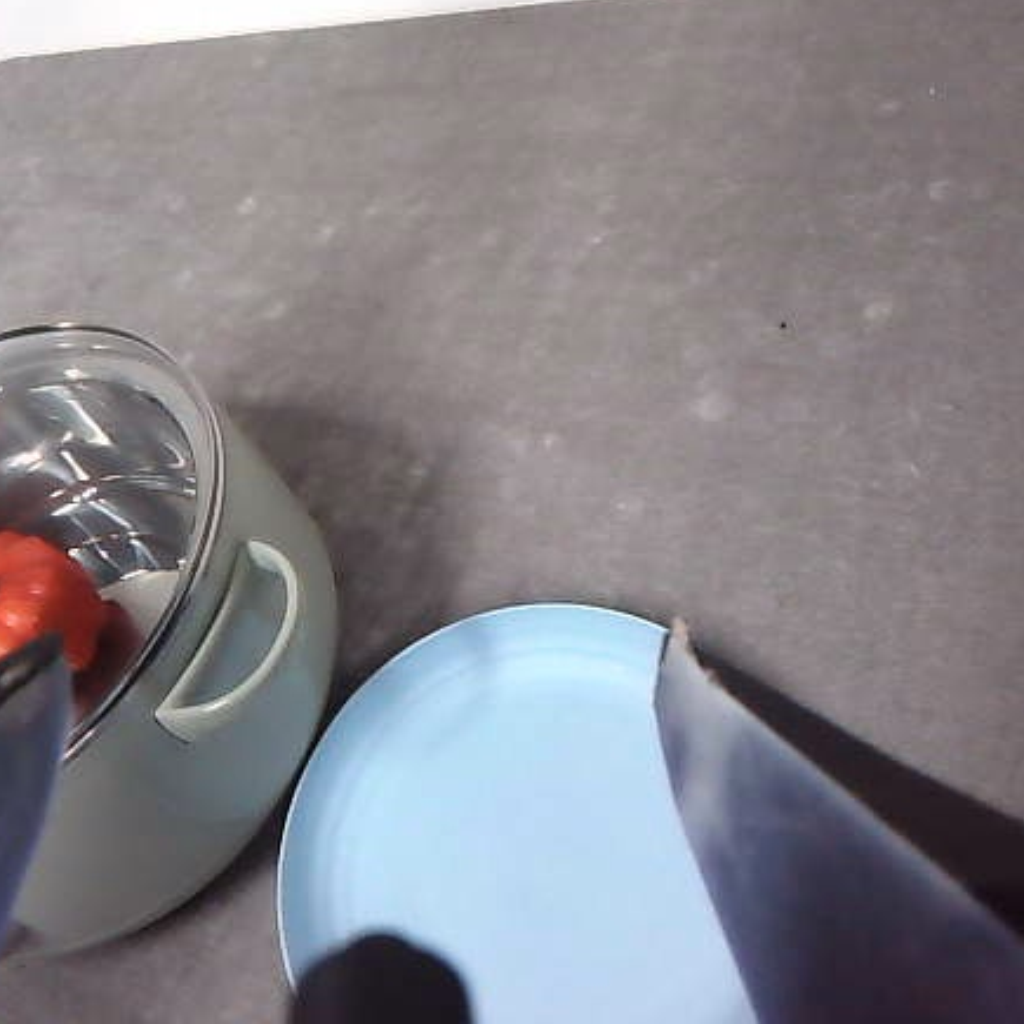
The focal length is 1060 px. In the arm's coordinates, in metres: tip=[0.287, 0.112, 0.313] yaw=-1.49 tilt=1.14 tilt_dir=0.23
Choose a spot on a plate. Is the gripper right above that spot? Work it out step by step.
Plate: at (512, 815)
Spot straight below the gripper: below the picture
Error right in the picture ~ -0.030 m
Error up in the picture ~ 0.107 m
Picture right, in the arm's axes = (cos(yaw), sin(yaw)) = (cos(-1.49), sin(-1.49)) = (0.081, -0.997)
Picture up, in the arm's axes = (-sin(yaw), cos(yaw)) = (0.997, 0.081)
Move = error right * picture right + error up * picture up = -0.030 * (0.081, -0.997) + 0.107 * (0.997, 0.081) = (0.104, 0.039) m
New position = tip + move = (0.287, 0.112) + (0.104, 0.039) = (0.391, 0.151) m
Length of the move = sqrt(0.104**2 + 0.039**2) = 0.111 m
Lined up (within 0.02 m)? 0.111 >= 0.02, so no
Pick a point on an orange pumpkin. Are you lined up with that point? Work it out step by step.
Orange pumpkin: at (5, 608)
Spot straight below the gripper: below the picture
Error right in the picture ~ -0.214 m
Error up in the picture ~ 0.176 m
Picture right, in the arm's axes = (cos(yaw), sin(yaw)) = (cos(-1.49), sin(-1.49)) = (0.081, -0.997)
Picture up, in the arm's axes = (-sin(yaw), cos(yaw)) = (0.997, 0.081)
Move = error right * picture right + error up * picture up = -0.214 * (0.081, -0.997) + 0.176 * (0.997, 0.081) = (0.158, 0.228) m
New position = tip + move = (0.287, 0.112) + (0.158, 0.228) = (0.445, 0.340) m
Length of the move = sqrt(0.158**2 + 0.228**2) = 0.277 m
Lined up (within 0.02 m)? 0.277 >= 0.02, so no
